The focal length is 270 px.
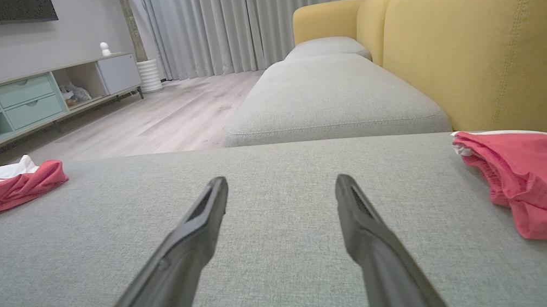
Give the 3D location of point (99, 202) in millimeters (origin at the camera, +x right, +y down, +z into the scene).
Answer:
(-225, 64, 347)

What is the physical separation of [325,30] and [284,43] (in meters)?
0.976

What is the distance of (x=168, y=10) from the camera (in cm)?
354.0

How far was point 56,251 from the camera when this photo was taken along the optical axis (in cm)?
27.3

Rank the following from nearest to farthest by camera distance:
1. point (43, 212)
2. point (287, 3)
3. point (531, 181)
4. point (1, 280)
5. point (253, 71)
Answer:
1. point (531, 181)
2. point (1, 280)
3. point (43, 212)
4. point (287, 3)
5. point (253, 71)

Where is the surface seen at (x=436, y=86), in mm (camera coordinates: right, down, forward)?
(449, -187, 735)

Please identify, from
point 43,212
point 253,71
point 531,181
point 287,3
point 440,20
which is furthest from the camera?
point 253,71

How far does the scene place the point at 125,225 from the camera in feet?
0.960

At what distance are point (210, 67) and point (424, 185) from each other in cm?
383.1

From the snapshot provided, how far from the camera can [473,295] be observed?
174 mm

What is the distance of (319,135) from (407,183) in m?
0.348

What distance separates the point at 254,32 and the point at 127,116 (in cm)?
197.2

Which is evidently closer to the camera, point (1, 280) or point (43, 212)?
point (1, 280)

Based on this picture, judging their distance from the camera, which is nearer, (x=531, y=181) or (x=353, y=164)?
(x=531, y=181)

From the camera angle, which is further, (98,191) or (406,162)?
(98,191)

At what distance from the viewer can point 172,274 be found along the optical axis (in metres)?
0.064

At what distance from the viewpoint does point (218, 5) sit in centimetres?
342.6

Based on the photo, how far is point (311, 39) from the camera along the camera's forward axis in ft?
8.823

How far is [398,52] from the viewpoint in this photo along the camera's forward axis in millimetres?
1132

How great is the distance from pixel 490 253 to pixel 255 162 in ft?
0.923

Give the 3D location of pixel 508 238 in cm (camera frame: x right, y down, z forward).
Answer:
(19.4, 7.0, 21.0)

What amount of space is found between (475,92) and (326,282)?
566 millimetres

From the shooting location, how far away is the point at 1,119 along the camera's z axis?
1707 millimetres
